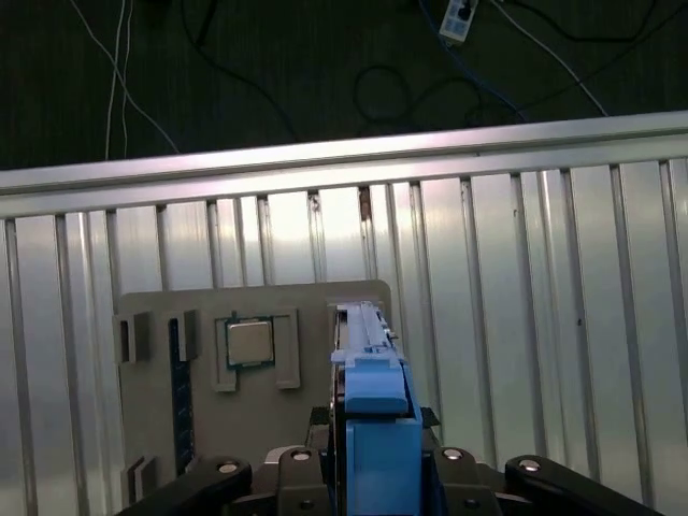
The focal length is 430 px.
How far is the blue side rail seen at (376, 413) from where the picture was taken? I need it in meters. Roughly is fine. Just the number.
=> 0.12
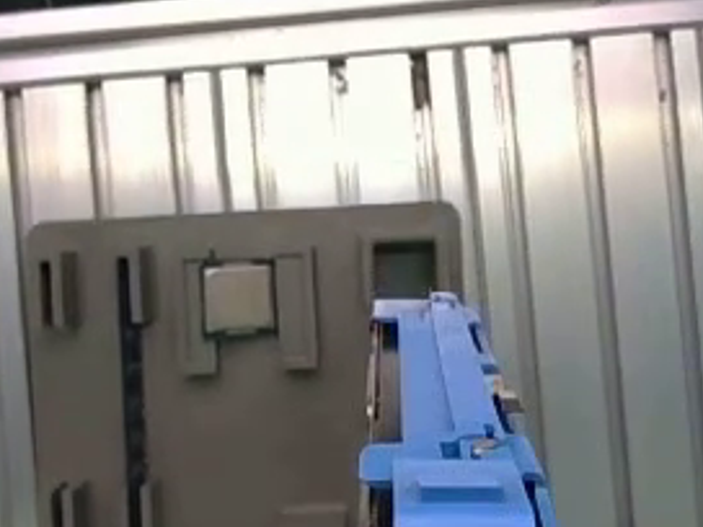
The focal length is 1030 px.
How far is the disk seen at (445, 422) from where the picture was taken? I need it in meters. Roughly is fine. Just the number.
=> 0.17
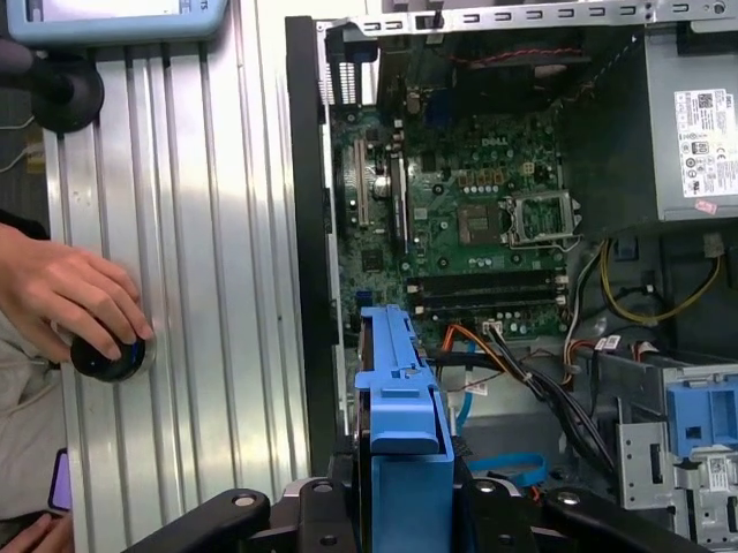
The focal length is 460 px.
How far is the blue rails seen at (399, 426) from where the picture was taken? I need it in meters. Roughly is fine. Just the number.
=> 0.12
